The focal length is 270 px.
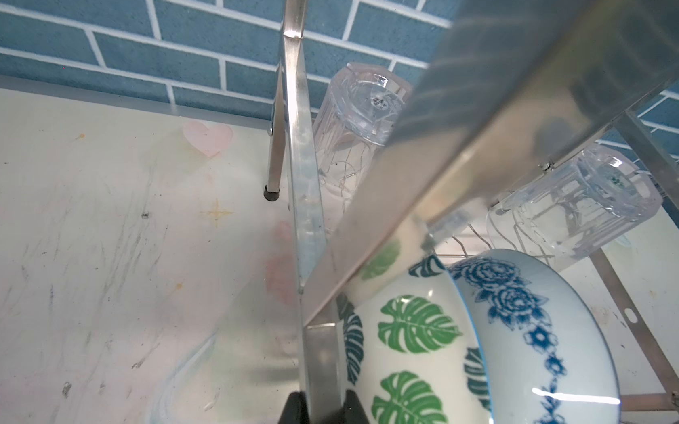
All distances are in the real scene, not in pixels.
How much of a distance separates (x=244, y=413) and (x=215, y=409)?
22 millimetres

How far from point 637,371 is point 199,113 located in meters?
0.59

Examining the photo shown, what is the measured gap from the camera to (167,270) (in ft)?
0.72

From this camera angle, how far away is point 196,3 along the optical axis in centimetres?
26.8

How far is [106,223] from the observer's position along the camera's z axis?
8.87 inches

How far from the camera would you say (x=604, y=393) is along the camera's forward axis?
11.7 cm

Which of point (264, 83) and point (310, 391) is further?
point (264, 83)

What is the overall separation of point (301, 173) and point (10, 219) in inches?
10.62

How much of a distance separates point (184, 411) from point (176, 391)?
0.047 feet

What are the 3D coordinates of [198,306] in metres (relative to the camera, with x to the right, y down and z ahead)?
(-0.119, 0.074, 0.213)

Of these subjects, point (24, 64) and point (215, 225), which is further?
point (24, 64)

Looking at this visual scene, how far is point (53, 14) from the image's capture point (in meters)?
0.26

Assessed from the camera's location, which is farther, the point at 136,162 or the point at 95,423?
the point at 136,162

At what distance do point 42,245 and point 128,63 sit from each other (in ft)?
0.66

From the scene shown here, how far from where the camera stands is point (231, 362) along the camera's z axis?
0.651 feet

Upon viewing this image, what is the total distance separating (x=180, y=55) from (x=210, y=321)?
0.870 ft

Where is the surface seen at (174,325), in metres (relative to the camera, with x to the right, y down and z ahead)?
(-0.132, 0.085, 0.200)

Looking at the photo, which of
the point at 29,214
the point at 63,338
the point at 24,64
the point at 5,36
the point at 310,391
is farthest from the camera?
the point at 24,64

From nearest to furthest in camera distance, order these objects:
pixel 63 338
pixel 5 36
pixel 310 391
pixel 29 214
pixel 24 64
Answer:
pixel 310 391, pixel 63 338, pixel 29 214, pixel 5 36, pixel 24 64

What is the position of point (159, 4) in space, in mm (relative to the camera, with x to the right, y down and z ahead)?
(-168, -178, 264)

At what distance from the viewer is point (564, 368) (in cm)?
11.8

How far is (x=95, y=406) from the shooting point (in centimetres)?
16.0

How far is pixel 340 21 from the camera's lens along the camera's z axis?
0.30 m
